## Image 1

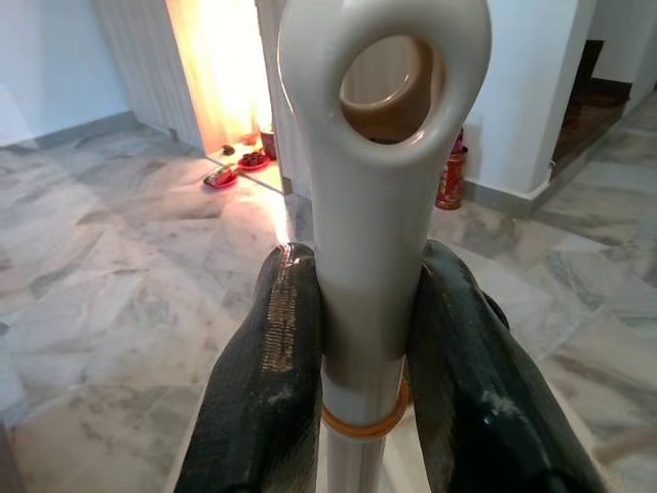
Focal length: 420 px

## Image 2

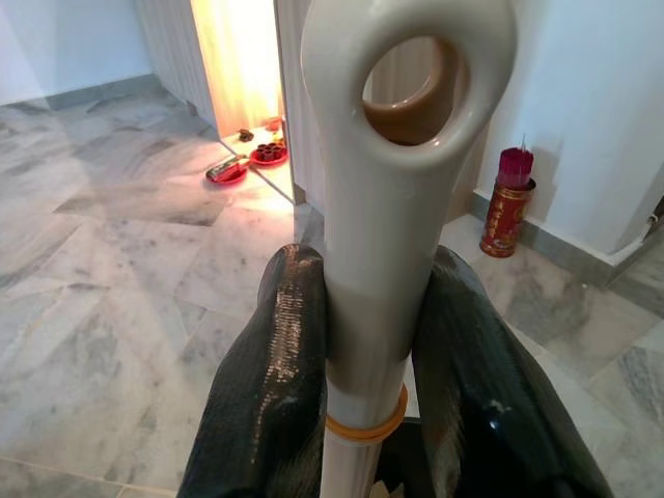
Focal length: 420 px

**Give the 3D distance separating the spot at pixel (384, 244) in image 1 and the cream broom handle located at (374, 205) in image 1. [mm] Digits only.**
8

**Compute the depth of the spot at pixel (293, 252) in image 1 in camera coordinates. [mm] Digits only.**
86

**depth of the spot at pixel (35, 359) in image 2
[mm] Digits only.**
988

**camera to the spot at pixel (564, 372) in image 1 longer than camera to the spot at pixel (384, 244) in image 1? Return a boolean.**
true

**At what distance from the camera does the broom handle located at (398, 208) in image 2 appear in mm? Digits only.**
64

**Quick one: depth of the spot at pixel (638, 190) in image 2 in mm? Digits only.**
963

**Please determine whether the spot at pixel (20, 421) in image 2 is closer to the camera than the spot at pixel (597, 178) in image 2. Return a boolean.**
true

